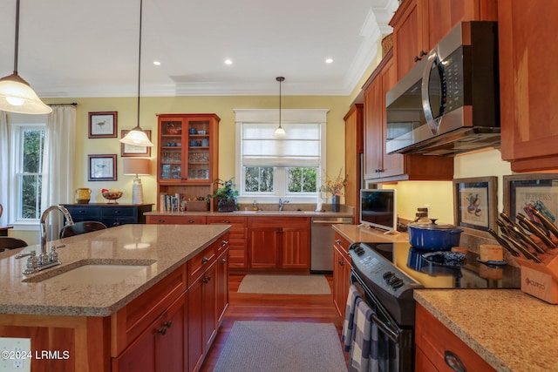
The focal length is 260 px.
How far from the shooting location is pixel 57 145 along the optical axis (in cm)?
438

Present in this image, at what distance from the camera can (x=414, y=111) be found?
1432mm

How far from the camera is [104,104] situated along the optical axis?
4539 mm

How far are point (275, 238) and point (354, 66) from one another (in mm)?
2698

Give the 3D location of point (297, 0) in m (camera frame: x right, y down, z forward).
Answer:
(0.18, -1.77, 2.47)

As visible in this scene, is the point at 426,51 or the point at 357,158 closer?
the point at 426,51

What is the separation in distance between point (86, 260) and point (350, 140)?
352 centimetres

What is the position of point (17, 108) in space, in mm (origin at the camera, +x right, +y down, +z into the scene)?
(-1793, -533, 1782)

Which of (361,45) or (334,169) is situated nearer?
(361,45)

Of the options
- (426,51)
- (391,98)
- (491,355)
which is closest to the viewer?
(491,355)

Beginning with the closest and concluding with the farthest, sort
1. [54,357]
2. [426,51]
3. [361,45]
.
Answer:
[54,357] → [426,51] → [361,45]

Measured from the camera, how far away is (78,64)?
3.78 metres

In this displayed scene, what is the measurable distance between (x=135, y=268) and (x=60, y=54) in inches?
148

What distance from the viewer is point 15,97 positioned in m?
1.58

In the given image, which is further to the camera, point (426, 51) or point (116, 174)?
point (116, 174)

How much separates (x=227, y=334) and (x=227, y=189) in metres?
2.29

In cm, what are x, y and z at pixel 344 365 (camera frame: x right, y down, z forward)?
(48, 131, 189)

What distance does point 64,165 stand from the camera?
14.4 ft

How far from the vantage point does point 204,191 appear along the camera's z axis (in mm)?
4445

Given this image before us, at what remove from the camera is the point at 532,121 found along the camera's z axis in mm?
864

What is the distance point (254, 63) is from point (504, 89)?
128 inches

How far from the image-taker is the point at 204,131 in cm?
430

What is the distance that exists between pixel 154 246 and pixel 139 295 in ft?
2.46
